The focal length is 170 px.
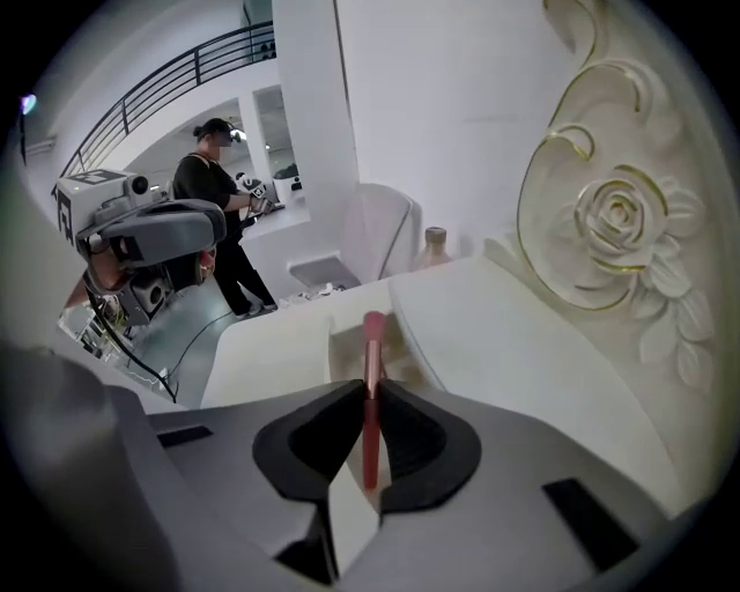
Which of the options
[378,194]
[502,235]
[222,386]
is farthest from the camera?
[378,194]

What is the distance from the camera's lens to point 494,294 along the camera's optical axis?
0.475ft

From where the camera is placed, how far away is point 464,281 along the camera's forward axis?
16.2 cm

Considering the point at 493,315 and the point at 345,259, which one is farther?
the point at 345,259

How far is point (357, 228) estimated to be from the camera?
74.0cm

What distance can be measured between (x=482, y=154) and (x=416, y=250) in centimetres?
26.3

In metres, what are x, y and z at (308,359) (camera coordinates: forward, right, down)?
(0.221, -0.087, 0.087)

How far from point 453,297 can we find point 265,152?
2749 mm

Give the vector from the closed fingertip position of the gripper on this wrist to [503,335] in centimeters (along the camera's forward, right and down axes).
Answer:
(0.5, 10.5, -2.2)

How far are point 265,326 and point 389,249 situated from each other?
302mm

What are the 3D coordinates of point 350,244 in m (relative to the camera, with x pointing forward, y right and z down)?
(0.790, -0.100, -0.233)

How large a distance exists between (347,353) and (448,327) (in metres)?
0.107

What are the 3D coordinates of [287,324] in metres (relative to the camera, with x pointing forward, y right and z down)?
(0.272, -0.142, 0.050)

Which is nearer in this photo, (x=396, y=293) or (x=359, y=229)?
(x=396, y=293)

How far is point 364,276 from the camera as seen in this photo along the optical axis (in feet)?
2.449

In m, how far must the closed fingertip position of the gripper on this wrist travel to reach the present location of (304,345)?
0.161

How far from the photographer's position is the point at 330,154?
2.007 feet

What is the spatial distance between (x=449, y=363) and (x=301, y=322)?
238mm

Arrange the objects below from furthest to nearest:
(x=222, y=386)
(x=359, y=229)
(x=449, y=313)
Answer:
1. (x=359, y=229)
2. (x=222, y=386)
3. (x=449, y=313)

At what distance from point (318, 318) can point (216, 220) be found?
0.206 meters

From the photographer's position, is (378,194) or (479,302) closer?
(479,302)

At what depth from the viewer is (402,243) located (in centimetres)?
41.0

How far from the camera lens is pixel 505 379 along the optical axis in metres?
0.088

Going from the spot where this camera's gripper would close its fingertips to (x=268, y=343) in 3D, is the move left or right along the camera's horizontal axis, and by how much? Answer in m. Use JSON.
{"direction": "left", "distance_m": 0.154}

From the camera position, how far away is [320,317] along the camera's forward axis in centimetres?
27.7

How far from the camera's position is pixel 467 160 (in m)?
0.192

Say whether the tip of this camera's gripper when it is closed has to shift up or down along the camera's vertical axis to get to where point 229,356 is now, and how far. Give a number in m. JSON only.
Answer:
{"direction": "down", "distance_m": 0.047}
